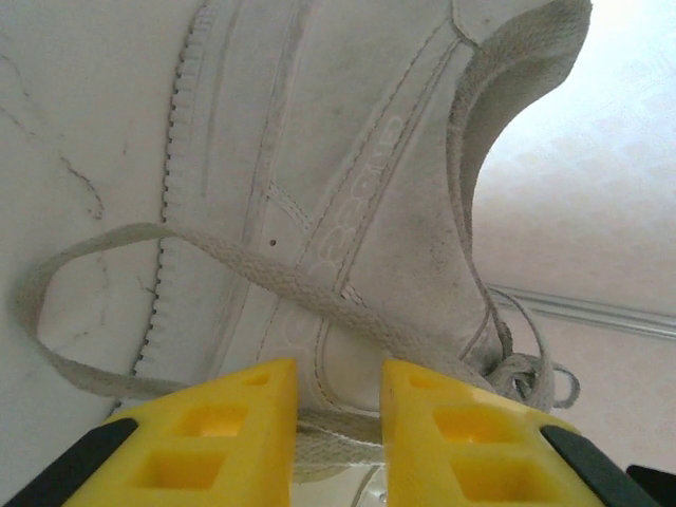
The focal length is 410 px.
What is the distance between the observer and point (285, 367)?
8.4 centimetres

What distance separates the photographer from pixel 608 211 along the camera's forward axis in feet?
1.754

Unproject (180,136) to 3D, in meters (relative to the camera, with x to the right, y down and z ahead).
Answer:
(-0.047, -0.035, 0.124)

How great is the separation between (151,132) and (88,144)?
2.1cm

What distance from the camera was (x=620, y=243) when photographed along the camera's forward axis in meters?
0.579

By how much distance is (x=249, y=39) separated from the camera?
4.66 inches

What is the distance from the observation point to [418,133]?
0.324 ft

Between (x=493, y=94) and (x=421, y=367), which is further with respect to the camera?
(x=493, y=94)

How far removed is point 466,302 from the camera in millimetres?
100

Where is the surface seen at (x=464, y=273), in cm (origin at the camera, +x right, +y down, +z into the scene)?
(3.1, 0.5, 9.9)

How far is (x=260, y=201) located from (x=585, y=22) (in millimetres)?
101

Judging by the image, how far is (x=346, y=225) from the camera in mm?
101

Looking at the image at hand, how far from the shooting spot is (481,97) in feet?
0.362

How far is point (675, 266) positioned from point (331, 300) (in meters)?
0.680

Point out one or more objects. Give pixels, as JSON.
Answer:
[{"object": "lace", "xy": [317, 297]}]

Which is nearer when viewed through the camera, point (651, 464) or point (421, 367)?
point (421, 367)

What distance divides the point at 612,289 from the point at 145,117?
30.45 inches

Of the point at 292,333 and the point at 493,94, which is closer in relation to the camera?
the point at 292,333
